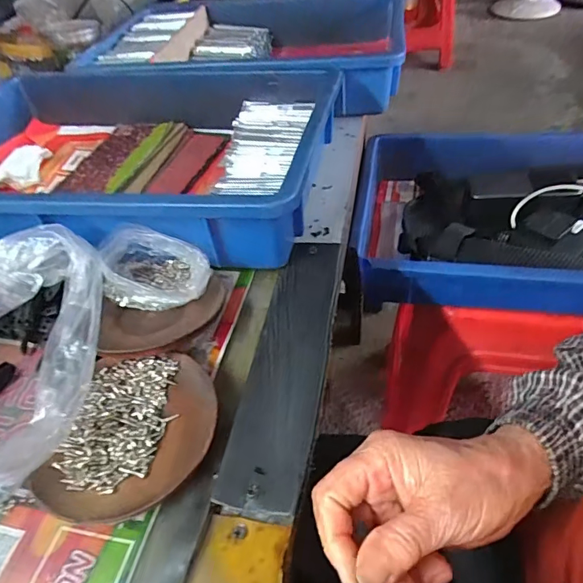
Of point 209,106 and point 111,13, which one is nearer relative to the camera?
point 209,106

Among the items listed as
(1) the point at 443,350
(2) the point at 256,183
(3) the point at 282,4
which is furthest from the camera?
(3) the point at 282,4

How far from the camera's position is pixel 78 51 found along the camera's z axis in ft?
2.197

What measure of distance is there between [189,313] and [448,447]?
205 mm

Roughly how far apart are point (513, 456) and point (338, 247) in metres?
0.214

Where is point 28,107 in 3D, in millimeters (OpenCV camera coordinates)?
(-352, -246, 610)

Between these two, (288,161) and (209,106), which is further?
(209,106)

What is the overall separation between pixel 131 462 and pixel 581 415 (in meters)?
0.268

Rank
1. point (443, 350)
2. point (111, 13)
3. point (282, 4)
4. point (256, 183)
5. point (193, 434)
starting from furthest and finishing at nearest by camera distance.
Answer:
point (111, 13) > point (282, 4) > point (443, 350) > point (256, 183) > point (193, 434)

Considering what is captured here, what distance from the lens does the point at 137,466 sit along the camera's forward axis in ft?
0.892

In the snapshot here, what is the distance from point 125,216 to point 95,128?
0.337 metres

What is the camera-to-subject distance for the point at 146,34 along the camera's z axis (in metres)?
0.691

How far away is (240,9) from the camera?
0.795 metres

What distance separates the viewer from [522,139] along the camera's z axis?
2.159 feet

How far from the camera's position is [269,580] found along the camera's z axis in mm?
234

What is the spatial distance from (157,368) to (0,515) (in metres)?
0.122

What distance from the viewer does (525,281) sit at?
459 millimetres

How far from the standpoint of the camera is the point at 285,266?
1.243ft

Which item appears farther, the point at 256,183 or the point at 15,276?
the point at 256,183

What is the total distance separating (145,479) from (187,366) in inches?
3.02

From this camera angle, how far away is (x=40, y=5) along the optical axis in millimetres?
691

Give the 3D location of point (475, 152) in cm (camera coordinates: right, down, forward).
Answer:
(27.2, -20.4, 67.2)

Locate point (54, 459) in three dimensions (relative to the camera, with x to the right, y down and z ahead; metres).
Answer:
(-0.145, 0.103, 0.279)
